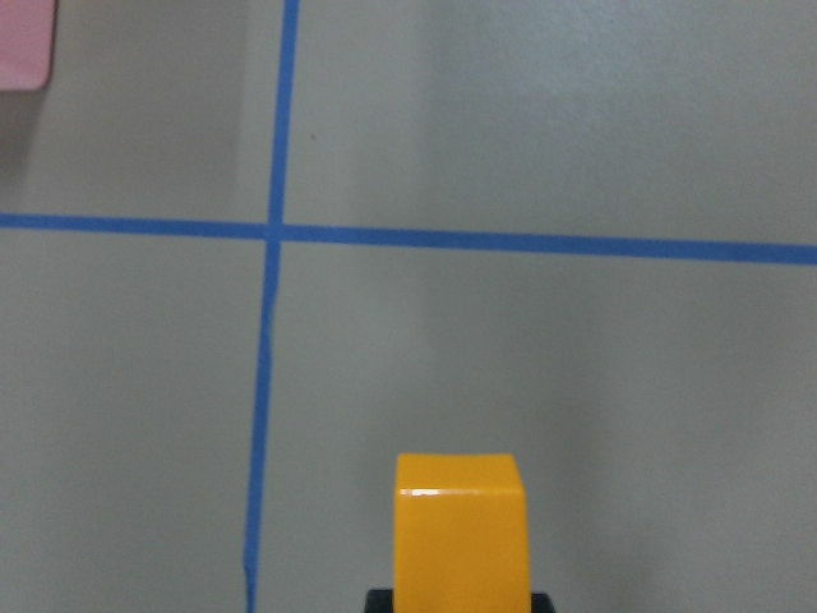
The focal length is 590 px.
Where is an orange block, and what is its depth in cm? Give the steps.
Location: (461, 520)
Edges: (395, 533), (526, 533)
Size in the image = 526 - 395 = 131 px
Physical size ≈ 3.3 cm
Depth = focal length * physical size / size in the image = 590 * 3.3 / 131 = 14.9 cm
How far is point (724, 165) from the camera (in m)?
0.303
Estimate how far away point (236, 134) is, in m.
0.360
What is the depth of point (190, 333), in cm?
36.2
